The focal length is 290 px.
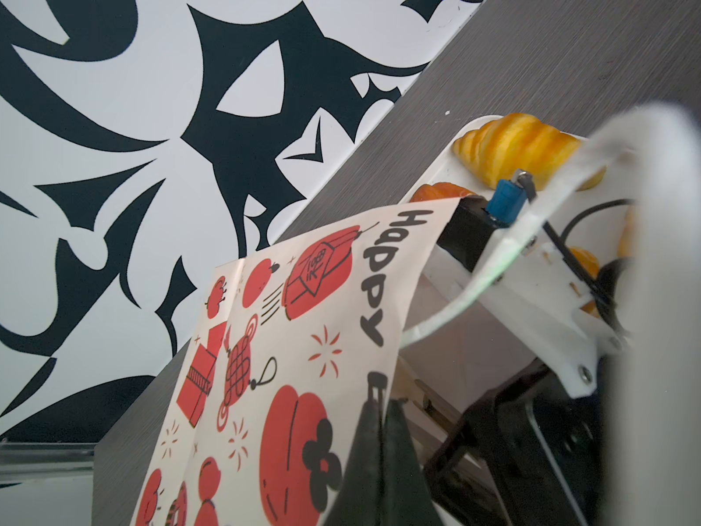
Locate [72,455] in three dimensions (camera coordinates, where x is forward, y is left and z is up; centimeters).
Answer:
(52.0, 43.2, -28.2)

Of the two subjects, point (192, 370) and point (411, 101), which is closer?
point (192, 370)

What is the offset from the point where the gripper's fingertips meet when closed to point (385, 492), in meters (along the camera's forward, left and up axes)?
(-0.030, 0.001, 0.000)

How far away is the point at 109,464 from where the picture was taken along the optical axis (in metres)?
0.473

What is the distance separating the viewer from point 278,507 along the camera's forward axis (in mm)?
103

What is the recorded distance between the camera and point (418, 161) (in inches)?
15.29

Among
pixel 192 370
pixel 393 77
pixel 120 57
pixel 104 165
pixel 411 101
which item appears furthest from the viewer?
pixel 393 77

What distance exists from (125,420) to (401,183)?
0.539 metres

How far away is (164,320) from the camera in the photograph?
0.501m

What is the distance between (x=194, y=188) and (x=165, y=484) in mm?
334

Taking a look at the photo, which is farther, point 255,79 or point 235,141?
point 235,141

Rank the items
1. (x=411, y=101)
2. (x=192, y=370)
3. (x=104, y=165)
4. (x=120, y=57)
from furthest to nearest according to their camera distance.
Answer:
(x=411, y=101), (x=104, y=165), (x=120, y=57), (x=192, y=370)

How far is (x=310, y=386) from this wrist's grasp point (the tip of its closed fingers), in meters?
0.029

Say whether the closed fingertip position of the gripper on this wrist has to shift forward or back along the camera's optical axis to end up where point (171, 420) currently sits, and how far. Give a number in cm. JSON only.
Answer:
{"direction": "forward", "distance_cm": 13.3}

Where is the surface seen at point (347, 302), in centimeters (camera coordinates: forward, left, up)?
(11.6, 0.0, -1.4)

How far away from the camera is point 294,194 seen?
50.1 cm

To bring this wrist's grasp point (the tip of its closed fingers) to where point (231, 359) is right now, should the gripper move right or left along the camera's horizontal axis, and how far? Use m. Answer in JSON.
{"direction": "left", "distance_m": 0.078}

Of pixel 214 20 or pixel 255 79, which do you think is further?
pixel 255 79

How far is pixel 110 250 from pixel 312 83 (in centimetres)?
34.8

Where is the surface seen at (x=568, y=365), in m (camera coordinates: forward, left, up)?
(0.101, -0.081, -0.035)

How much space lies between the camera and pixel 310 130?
46.3cm

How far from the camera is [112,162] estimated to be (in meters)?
0.374

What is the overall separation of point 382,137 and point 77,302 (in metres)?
0.473

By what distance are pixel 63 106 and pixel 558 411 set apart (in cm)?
48.0

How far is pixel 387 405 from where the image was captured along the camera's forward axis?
8.8 centimetres

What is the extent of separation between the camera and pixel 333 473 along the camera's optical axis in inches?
3.62

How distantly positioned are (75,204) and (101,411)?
1.091ft
